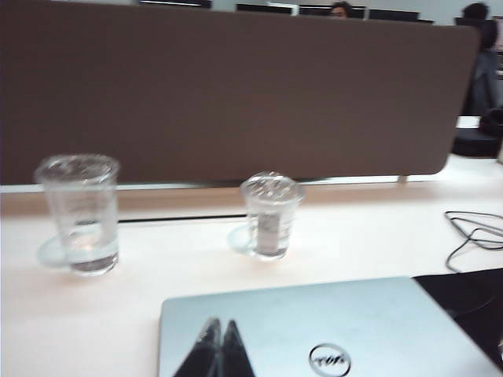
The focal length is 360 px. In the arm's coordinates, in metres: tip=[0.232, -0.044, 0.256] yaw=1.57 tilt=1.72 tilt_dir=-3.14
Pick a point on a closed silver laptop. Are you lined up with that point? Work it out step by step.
Closed silver laptop: at (354, 313)
Spot straight below the gripper: below the picture
Offset right in the picture ≈ 0.124 m
Offset up in the picture ≈ 0.263 m
Picture right, in the arm's axes = (cos(yaw), sin(yaw)) = (cos(1.57), sin(1.57)) = (0.001, 1.000)
Picture up, in the arm's axes = (-sin(yaw), cos(yaw)) = (-1.000, 0.001)
Move = offset right × picture right + offset up × picture up = 0.124 × (0.001, 1.000) + 0.263 × (-1.000, 0.001) = (-0.263, 0.124) m
Target = tip + move = (0.232, -0.044) + (-0.263, 0.124) = (-0.031, 0.080) m
Distance to move = √((-0.263)² + 0.124²) = 0.291 m
Lined up (within 0.02 m)? 0.291 ≥ 0.02, so no
